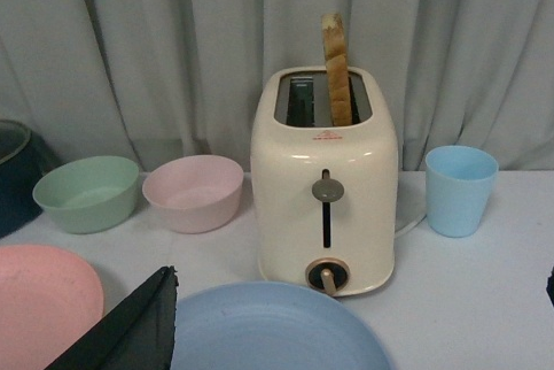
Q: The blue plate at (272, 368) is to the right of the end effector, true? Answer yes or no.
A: no
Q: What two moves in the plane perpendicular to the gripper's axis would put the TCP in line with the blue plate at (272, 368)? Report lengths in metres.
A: 0.037 left, 0.253 down
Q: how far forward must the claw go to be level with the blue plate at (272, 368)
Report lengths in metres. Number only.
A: 0.159
